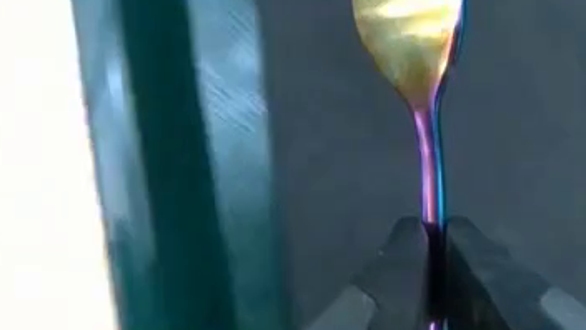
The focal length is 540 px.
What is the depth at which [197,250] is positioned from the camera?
144 mm

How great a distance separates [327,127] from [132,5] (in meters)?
0.06

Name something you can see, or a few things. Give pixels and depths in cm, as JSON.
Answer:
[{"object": "black rectangle", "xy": [571, 95], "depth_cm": 15.2}]

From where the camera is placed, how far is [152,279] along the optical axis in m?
0.14

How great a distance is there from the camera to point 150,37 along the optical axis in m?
0.15

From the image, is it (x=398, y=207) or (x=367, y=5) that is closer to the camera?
(x=367, y=5)

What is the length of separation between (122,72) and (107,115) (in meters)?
0.01

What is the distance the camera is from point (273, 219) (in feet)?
0.48

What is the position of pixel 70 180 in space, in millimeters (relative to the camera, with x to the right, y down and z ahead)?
(-55, 4, 147)

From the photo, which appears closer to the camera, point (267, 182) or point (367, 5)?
point (367, 5)

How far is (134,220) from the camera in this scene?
14.1cm

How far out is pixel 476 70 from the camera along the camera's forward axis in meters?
0.15

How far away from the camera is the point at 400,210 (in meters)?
0.15

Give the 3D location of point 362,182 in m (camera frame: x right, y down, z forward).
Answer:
(0.020, 0.005, 0.149)

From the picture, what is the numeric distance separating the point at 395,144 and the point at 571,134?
0.06m

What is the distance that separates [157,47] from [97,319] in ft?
0.23

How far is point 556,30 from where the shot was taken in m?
0.15
